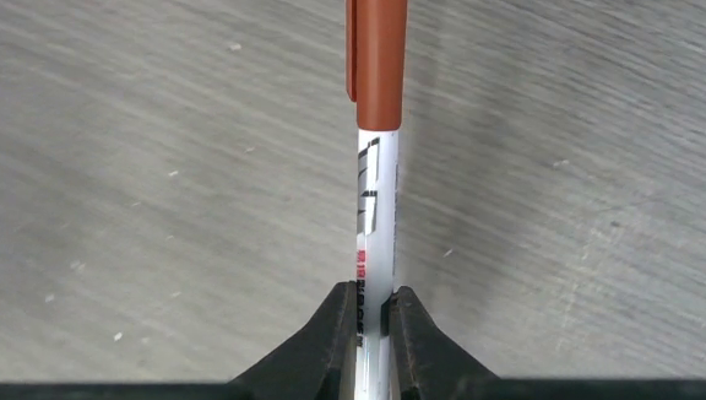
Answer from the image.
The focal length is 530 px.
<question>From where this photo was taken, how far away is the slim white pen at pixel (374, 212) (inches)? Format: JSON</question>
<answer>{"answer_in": 5.2}</answer>
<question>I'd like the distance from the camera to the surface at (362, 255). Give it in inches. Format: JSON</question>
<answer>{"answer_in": 5.4}</answer>
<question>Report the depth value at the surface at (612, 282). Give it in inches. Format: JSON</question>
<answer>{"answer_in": 6.8}</answer>
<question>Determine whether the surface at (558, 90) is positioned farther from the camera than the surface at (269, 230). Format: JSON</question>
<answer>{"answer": false}</answer>
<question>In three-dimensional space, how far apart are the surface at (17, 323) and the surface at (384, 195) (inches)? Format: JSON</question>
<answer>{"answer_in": 7.8}</answer>
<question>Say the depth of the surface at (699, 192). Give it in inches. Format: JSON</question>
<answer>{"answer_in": 6.3}</answer>
